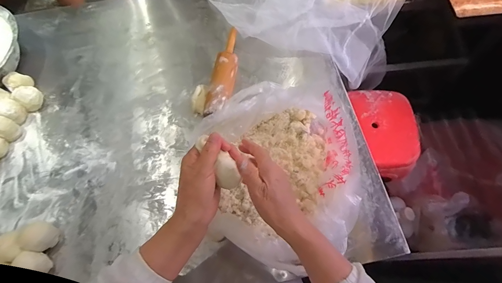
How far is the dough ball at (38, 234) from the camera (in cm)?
51.9
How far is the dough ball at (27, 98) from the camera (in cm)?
64.7
